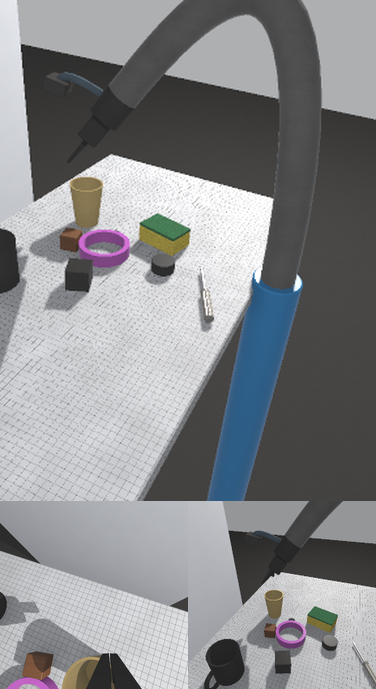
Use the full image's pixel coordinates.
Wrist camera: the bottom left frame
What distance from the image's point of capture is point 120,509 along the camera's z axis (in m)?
0.44

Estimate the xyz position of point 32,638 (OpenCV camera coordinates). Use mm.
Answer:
(-113, 79, 259)

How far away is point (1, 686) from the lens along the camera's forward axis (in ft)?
0.80

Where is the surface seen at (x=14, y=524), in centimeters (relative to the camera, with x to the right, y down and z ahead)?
(-44.3, -39.1, 78.3)

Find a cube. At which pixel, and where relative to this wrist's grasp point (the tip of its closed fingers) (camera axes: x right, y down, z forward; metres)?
[37,665], offset (-0.099, 0.054, 0.091)

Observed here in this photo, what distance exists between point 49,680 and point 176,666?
7.99 inches

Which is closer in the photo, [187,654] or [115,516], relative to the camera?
[187,654]

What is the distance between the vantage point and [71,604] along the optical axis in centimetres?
26.8

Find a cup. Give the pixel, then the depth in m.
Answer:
[81, 673], 0.207 m

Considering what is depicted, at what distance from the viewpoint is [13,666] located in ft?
0.82

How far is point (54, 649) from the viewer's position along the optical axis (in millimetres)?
249

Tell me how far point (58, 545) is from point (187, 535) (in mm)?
638

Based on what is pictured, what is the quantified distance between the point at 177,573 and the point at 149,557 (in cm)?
15.8

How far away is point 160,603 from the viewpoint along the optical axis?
249 millimetres

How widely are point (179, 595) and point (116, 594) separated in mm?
756

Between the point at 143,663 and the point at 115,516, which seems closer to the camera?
the point at 143,663

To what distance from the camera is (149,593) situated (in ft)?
3.28

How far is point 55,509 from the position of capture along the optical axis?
1.785 feet
